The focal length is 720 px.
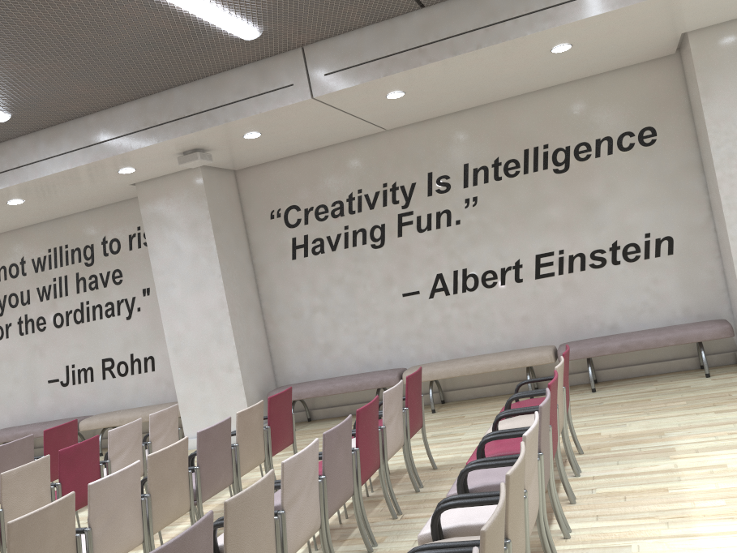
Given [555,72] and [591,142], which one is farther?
[591,142]

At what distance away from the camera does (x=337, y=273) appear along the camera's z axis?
31.0 ft

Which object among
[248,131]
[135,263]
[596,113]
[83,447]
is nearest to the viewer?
[83,447]

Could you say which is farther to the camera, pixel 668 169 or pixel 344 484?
pixel 668 169

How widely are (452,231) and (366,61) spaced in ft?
9.44

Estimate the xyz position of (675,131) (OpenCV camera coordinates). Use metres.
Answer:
(3.45, -1.62, 8.00)

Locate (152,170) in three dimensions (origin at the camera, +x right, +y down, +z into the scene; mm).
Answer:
(-2618, -1281, 8738)

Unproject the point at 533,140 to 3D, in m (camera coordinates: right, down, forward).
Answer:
(1.97, -1.62, 8.51)

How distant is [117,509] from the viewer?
4.24 meters

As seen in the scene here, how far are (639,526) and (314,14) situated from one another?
15.2 ft

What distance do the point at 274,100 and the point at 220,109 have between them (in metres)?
0.60

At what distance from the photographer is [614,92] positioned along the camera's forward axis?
8180 mm

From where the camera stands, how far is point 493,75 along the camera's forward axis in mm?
7330

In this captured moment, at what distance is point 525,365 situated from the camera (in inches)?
320

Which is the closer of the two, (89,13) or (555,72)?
(89,13)

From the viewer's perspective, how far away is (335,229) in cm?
942

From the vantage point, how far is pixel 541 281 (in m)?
8.58

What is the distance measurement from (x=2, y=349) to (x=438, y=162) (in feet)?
24.6

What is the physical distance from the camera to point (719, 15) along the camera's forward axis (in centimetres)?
668

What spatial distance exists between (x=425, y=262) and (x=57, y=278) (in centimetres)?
575

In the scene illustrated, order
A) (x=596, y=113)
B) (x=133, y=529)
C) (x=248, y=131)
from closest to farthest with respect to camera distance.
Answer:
(x=133, y=529), (x=248, y=131), (x=596, y=113)

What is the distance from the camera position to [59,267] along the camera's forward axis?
10924 mm

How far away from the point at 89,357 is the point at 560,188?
7231 millimetres
